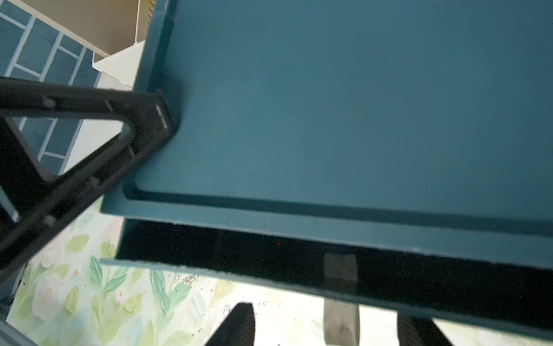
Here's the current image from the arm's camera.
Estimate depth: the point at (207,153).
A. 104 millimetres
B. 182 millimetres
A
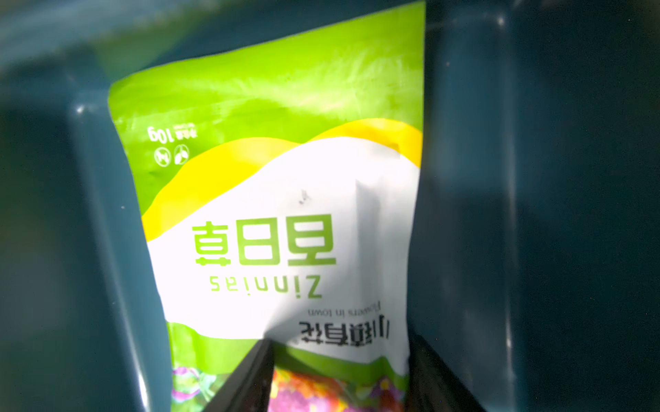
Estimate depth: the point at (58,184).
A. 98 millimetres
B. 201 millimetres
A
